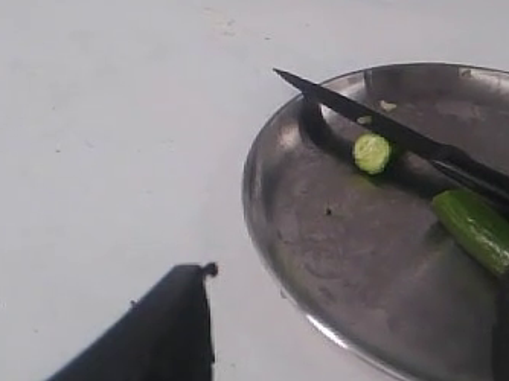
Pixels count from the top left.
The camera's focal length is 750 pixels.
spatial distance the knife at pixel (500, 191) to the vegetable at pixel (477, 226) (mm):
37
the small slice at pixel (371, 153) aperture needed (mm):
22
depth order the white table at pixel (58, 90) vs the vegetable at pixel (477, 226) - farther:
white table
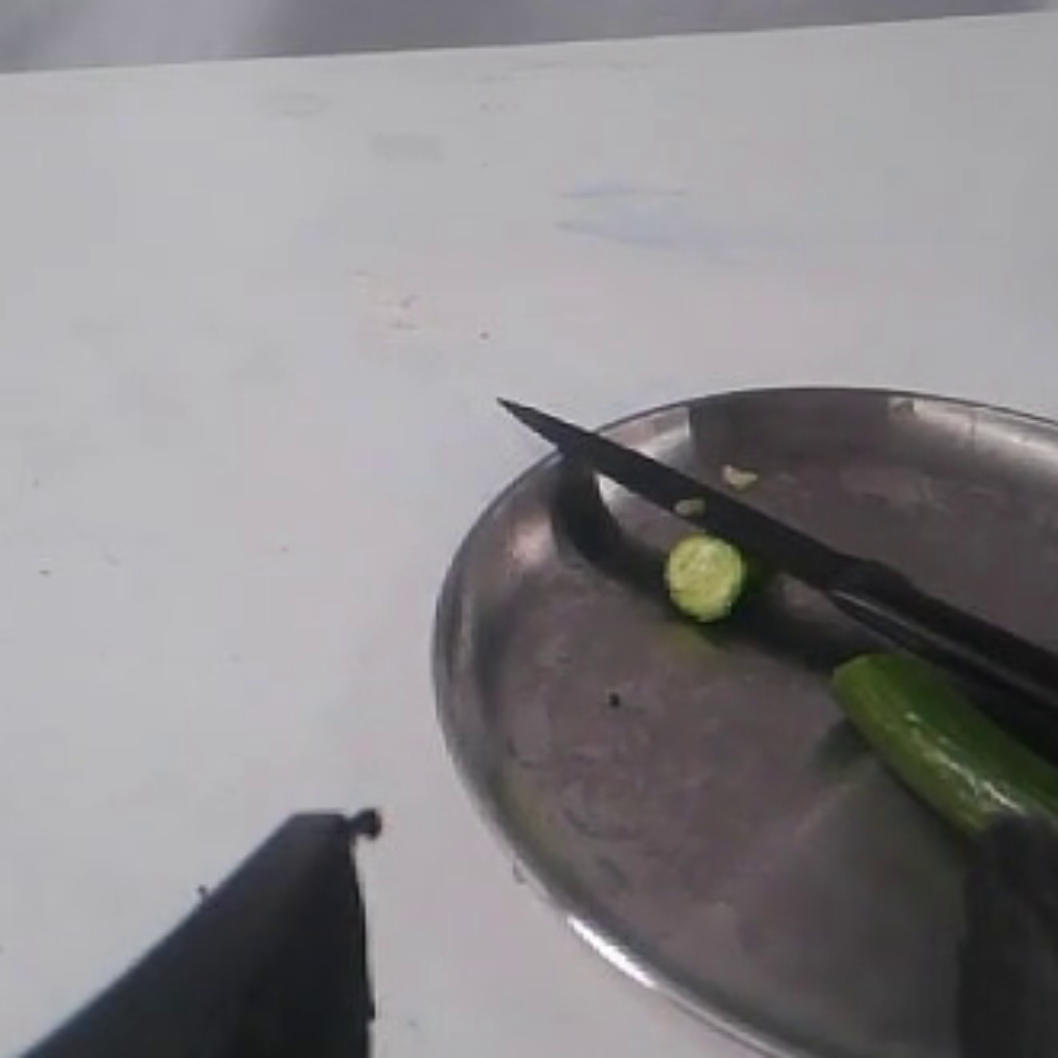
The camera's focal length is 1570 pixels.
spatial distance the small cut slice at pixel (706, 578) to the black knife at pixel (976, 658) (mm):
69
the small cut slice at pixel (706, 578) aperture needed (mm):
20
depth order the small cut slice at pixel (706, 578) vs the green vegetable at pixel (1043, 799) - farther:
small cut slice
